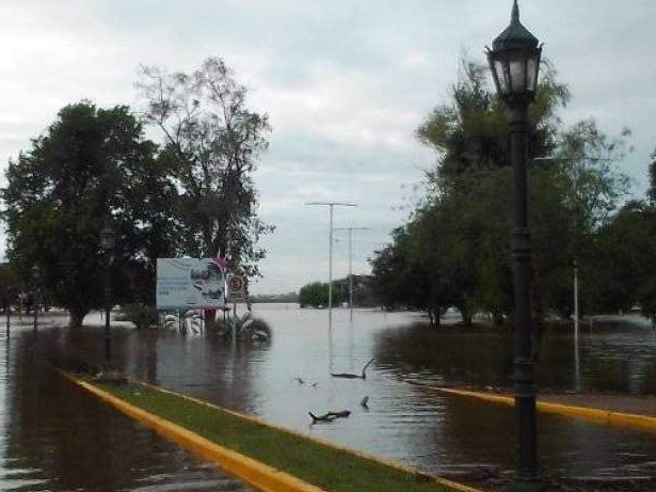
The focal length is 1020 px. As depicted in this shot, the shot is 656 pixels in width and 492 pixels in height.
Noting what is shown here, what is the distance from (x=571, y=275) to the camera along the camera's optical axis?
89.5ft

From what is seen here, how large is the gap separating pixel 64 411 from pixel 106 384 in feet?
14.3

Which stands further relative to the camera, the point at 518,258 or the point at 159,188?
the point at 159,188

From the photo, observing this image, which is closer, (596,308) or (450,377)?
(450,377)

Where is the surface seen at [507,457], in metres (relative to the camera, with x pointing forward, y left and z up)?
(11.96, -2.08, -2.45)

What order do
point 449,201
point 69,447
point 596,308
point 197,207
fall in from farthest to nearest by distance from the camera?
point 197,207
point 596,308
point 449,201
point 69,447

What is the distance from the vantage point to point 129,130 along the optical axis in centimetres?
5668

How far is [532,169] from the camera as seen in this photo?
29.4 metres

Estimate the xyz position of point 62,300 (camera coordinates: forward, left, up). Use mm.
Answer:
(57853, 15077, -3087)

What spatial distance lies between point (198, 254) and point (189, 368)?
28476mm

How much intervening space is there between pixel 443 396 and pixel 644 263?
35.9 feet

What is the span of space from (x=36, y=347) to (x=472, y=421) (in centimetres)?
2482

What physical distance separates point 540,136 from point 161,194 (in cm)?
2527

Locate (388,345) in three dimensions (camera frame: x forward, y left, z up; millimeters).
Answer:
(41546, -2456, -4012)

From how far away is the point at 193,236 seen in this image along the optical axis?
2223 inches

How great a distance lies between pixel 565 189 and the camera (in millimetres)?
27346

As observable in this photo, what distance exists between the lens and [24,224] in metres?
54.2

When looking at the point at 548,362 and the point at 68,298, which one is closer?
the point at 548,362

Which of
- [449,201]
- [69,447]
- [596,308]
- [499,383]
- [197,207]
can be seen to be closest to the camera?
[69,447]

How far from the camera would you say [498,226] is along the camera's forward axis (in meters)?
26.5

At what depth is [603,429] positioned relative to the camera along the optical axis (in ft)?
47.9

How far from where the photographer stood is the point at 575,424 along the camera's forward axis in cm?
1517

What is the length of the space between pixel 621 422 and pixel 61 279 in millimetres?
43784
